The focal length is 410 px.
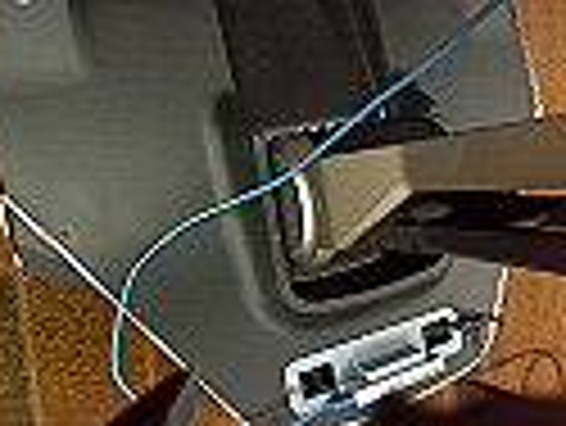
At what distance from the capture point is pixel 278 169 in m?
0.356

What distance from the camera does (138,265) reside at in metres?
0.351

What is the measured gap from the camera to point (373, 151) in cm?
26.9

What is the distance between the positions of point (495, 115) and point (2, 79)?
0.541 meters

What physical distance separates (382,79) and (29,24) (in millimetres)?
360

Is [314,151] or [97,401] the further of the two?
[97,401]

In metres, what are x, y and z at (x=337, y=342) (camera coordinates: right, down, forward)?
(0.055, 0.131, 0.421)

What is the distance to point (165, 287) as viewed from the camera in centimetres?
36.3

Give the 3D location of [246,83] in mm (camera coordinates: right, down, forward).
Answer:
(-40, -141, 445)

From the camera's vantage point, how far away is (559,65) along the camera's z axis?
1011 mm

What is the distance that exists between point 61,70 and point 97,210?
0.128 metres

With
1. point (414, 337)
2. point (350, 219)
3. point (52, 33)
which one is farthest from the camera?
point (414, 337)

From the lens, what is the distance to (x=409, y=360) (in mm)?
432

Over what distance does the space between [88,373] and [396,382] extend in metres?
0.473

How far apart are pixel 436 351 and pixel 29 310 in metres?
0.563

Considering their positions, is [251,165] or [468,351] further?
[468,351]

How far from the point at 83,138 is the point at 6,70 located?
83 mm

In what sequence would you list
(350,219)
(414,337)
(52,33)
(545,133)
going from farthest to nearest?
(414,337) > (52,33) > (350,219) > (545,133)

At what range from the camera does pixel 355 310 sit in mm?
428

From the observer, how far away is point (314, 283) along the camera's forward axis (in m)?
0.435

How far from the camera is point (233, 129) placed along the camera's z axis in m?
0.387

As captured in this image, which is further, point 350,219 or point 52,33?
point 52,33

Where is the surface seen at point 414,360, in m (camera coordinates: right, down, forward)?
(0.135, 0.153, 0.434)
